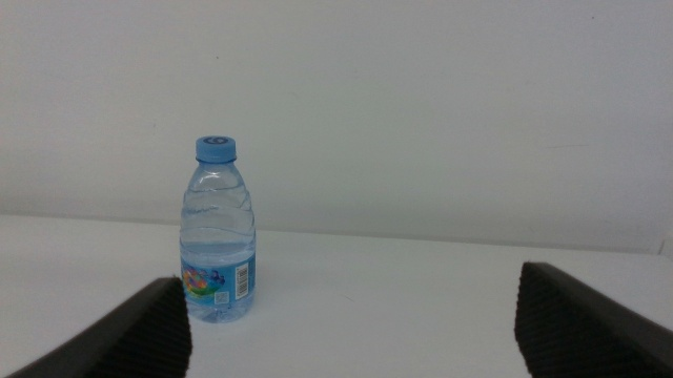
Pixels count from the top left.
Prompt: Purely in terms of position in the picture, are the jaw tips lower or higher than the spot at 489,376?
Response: In the picture, the jaw tips appear higher than the spot at 489,376.

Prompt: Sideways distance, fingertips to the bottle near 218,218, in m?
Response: 0.109 m left, roughly.

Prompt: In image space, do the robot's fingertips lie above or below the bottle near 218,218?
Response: The robot's fingertips appear below the bottle near 218,218 in the image.

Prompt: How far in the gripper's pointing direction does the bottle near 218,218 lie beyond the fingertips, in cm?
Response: Close to 28.1 cm.

